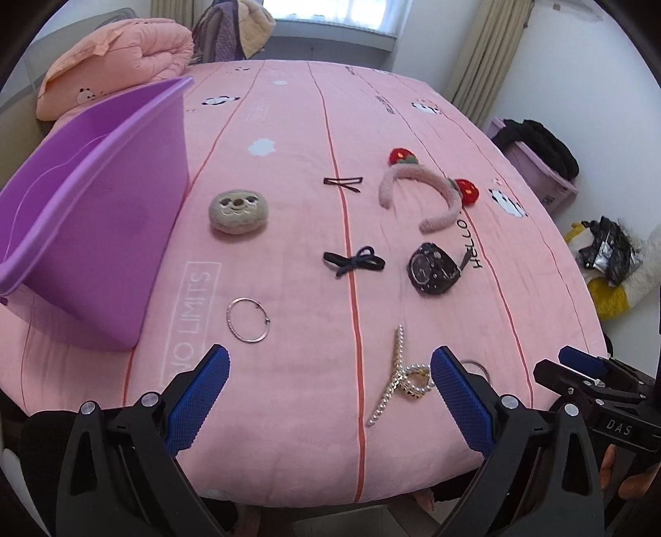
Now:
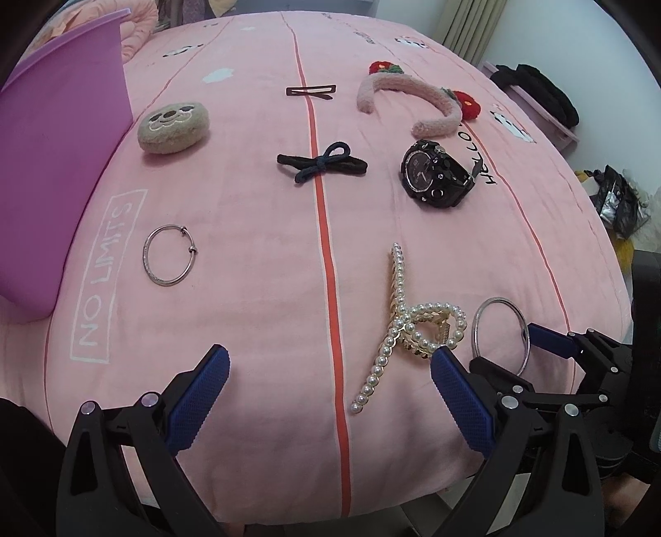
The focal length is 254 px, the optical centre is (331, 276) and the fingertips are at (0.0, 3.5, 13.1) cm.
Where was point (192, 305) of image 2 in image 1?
[267, 357]
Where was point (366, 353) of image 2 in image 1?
[377, 392]
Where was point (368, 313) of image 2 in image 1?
[380, 368]
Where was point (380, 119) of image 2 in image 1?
[396, 214]
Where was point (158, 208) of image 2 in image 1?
[233, 281]
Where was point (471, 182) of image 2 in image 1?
[458, 275]
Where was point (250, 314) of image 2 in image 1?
[307, 366]
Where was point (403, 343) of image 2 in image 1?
[400, 386]
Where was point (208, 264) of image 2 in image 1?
[278, 331]
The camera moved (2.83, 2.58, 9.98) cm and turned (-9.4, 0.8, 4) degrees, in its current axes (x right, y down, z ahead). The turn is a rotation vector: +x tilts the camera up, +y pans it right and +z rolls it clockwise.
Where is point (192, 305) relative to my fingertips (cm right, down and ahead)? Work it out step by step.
In image 1: (267, 357)
Lens distortion: too large to triangulate
Depth by eye: about 14.3 cm
Right of the camera: about -8.8 cm
Down from the camera: about 1.8 cm
From the fingertips = (right, down, depth) - fingertips = (-8.8, 1.8, 14.3) - (0.0, 3.5, 13.1) = (-8.8, -1.7, 1.2) cm
Would closing now pinch that exact spot? no
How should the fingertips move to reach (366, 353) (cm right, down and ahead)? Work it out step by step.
In image 1: (377, 392)
Lens distortion: too large to triangulate
Depth by eye: about 14.8 cm
Right of the camera: about 2.1 cm
Down from the camera: about 4.7 cm
From the fingertips = (right, down, depth) - fingertips = (2.1, 4.7, 14.8) - (0.0, 3.5, 13.1) = (2.1, 1.2, 1.7) cm
Would closing now pinch that exact spot? maybe
